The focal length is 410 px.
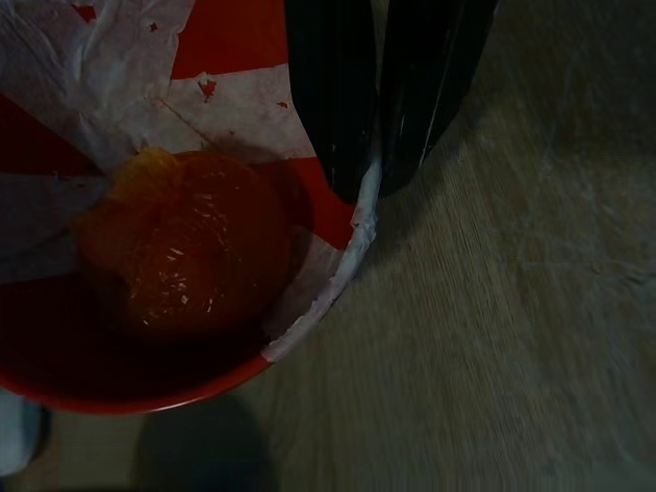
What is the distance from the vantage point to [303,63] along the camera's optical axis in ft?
0.22

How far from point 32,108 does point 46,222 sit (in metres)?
0.05

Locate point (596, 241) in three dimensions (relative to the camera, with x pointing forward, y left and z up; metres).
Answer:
(0.151, -0.099, 0.002)

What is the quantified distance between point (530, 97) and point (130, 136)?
0.567ft

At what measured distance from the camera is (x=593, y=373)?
144 mm

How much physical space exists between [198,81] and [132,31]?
3.0cm

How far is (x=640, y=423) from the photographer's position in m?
0.14

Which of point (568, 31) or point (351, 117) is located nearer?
point (351, 117)

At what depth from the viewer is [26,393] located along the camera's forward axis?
0.10m

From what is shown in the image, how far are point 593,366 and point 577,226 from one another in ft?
0.17

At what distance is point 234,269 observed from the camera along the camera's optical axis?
0.472 ft

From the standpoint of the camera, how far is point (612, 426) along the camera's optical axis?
0.457 feet

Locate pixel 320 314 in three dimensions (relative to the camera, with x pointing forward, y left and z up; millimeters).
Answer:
(88, 2, -15)

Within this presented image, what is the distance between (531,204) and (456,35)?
118 millimetres

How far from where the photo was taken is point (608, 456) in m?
0.14

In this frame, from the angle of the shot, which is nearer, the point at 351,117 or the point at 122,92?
the point at 351,117

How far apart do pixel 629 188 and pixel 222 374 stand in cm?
15.5

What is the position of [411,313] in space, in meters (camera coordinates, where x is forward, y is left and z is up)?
(0.172, -0.035, -0.028)

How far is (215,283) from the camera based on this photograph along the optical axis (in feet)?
0.46

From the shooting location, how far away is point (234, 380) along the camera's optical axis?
3.68 inches
